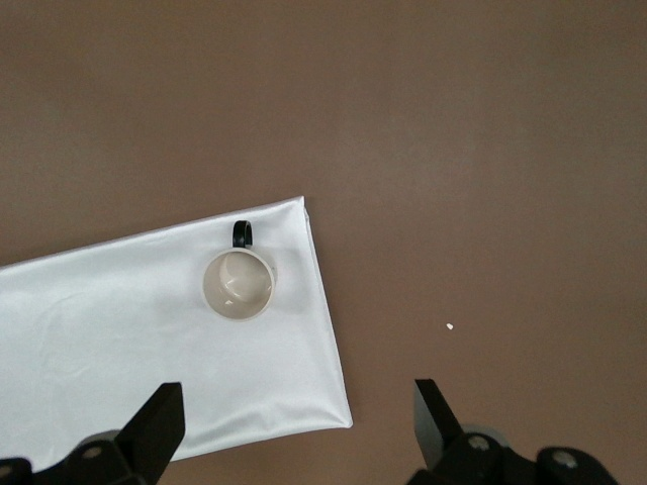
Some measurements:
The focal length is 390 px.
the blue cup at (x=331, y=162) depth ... Blue cup not found
the mug distance from viewpoint ... 57.5 cm
